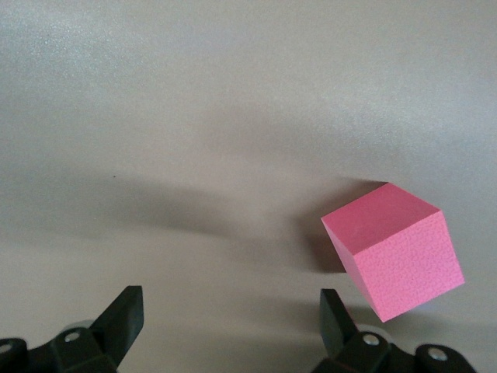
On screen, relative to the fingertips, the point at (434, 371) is lower.
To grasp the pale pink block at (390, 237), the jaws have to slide right.
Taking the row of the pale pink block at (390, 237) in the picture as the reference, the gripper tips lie below it.
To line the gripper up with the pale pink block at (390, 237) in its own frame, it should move 96 millimeters to the right and 31 millimeters up.
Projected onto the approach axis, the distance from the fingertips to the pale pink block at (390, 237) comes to 23 millimeters.
